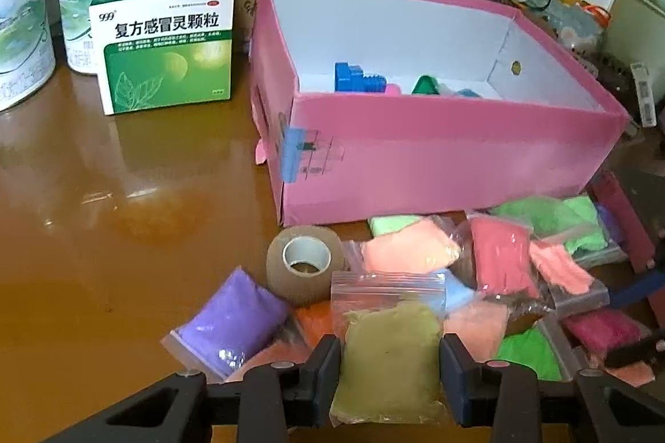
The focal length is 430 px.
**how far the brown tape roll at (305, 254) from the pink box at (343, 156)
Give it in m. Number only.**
0.065

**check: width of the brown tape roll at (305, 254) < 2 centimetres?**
No

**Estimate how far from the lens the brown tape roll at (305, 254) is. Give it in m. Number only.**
0.261

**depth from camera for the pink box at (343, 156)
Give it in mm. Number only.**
256

